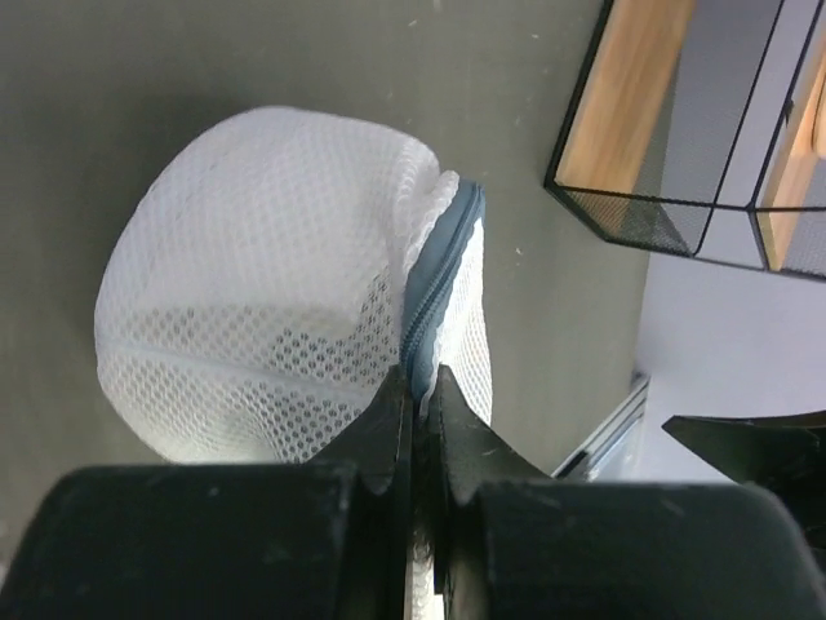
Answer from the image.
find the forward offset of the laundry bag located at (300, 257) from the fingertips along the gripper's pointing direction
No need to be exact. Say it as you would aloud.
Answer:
Three centimetres.
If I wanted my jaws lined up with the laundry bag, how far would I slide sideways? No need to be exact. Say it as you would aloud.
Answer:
Four centimetres left.
